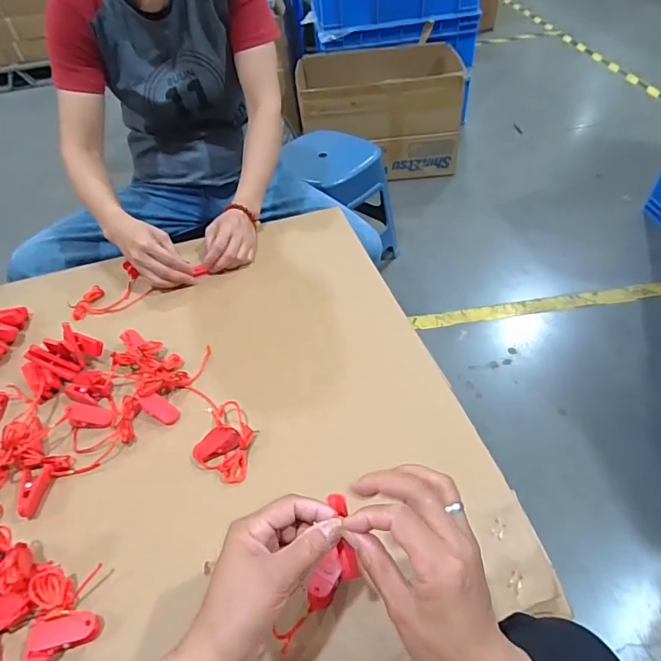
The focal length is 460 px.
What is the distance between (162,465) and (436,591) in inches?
12.66

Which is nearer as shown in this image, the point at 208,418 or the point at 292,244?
the point at 208,418

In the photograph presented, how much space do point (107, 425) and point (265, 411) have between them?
7.02 inches

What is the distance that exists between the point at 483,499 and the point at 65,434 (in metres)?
0.461

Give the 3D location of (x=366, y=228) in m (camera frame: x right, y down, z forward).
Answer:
(0.070, -0.197, 0.877)

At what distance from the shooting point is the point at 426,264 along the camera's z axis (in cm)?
141.7

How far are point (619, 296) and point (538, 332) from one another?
0.240 metres

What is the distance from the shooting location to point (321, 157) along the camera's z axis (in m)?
1.164

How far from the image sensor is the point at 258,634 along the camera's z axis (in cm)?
27.8

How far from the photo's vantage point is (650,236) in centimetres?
132.2

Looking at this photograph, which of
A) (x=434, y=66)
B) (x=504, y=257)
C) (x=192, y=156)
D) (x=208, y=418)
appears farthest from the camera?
(x=434, y=66)

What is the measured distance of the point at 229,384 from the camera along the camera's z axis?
54.9 cm

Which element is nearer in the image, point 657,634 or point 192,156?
point 657,634

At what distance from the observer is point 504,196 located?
1579mm

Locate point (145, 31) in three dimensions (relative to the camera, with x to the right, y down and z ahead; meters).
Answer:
(-0.307, -0.497, 0.757)

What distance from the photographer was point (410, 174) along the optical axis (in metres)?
1.642

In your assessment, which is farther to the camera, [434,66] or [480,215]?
[434,66]

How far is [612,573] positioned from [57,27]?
1247 millimetres

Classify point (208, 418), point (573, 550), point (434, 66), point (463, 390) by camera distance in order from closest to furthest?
point (208, 418)
point (573, 550)
point (463, 390)
point (434, 66)

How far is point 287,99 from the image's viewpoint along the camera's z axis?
6.205 feet

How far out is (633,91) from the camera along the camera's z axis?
6.661 feet

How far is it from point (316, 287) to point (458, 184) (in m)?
1.197

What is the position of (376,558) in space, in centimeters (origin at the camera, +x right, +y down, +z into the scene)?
(3.0, 14.6, 29.2)
